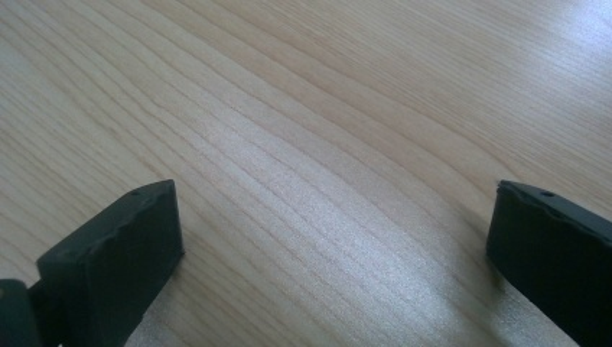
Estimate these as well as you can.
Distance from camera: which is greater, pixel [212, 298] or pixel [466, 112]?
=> Pixel [466, 112]
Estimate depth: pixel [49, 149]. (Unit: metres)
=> 0.112 meters
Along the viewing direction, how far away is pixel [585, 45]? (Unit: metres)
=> 0.134 meters
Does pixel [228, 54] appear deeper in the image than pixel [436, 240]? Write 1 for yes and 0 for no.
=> 1
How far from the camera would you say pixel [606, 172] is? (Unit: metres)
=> 0.108 meters
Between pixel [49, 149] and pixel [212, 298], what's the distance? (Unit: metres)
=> 0.082 meters
